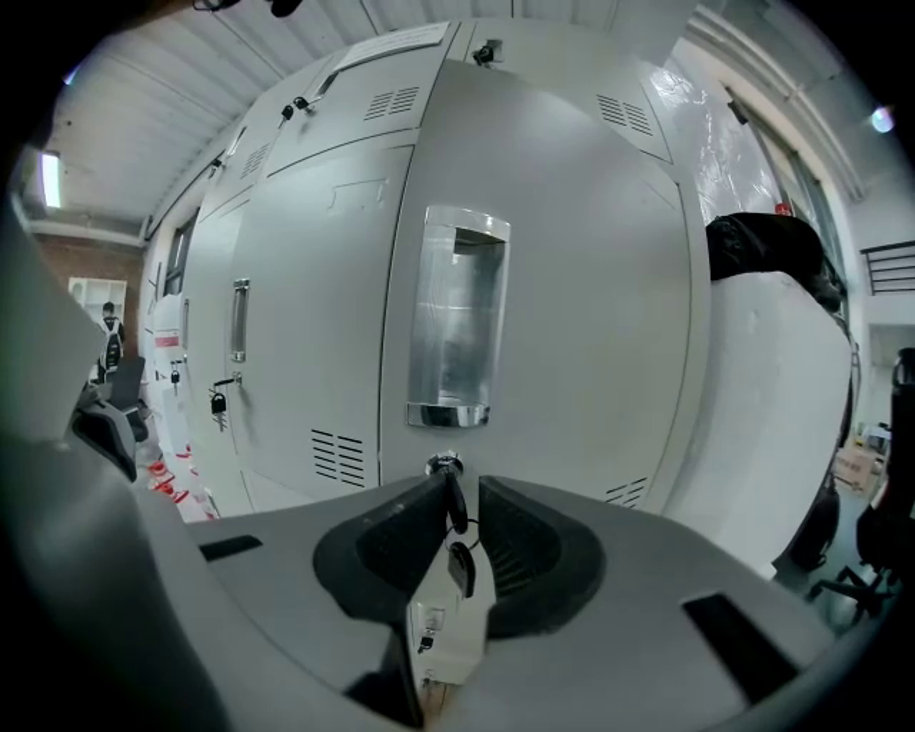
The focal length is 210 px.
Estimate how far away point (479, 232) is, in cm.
17.0
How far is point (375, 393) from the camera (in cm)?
19.8
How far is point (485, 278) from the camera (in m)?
0.17
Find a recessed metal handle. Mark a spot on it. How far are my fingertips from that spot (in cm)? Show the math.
Where the fingertips would meet: at (446, 469), depth ≈ 10.7 cm
Recessed metal handle: at (458, 323), depth ≈ 18.1 cm
Forward = object depth - fingertip depth = 18.1 - 10.7 = 7.4 cm
Right of the fingertips ≈ 0.5 cm
Down from the fingertips ≈ -9.1 cm
Straight-line distance = sqrt(forward^2 + right^2 + down^2) = sqrt(7.4^2 + 0.5^2 + (-9.1)^2) = 11.7 cm
